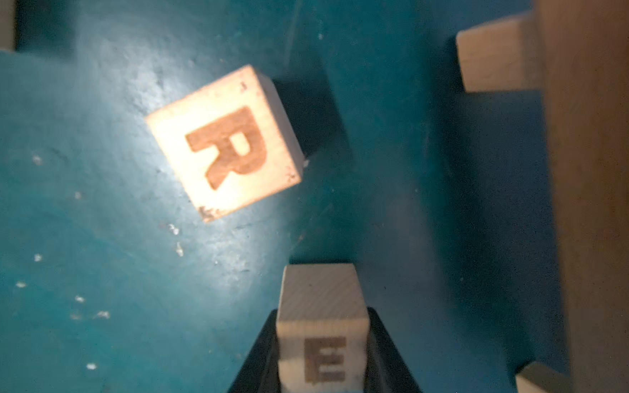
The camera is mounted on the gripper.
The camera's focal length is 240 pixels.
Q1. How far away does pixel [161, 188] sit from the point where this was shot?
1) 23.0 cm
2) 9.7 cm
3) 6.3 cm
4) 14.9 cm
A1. 2) 9.7 cm

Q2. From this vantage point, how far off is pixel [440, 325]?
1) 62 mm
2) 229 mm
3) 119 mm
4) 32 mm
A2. 3) 119 mm

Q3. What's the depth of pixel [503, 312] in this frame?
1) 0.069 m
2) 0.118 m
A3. 2) 0.118 m

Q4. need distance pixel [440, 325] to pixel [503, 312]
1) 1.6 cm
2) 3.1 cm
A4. 2) 3.1 cm

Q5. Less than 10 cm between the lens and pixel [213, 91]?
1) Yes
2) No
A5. 1) Yes

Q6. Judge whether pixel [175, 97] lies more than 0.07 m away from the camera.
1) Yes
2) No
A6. 1) Yes

